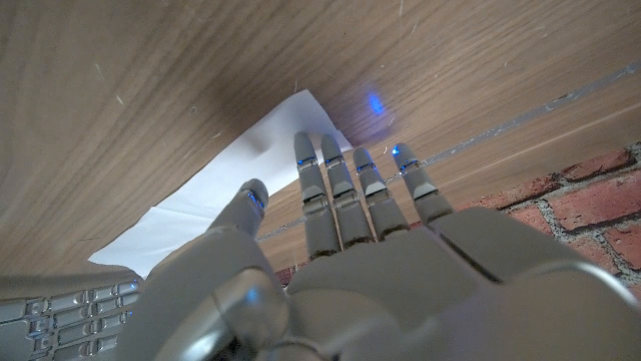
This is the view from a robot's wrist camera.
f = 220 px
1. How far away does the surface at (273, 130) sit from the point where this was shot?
6.4 inches
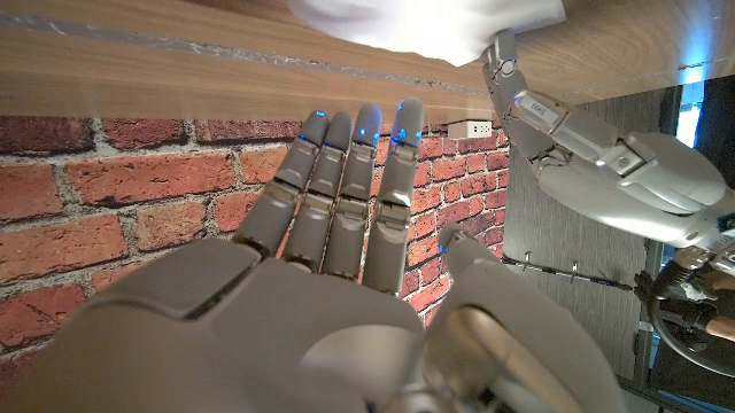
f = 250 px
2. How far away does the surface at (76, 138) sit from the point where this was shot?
12.6 inches
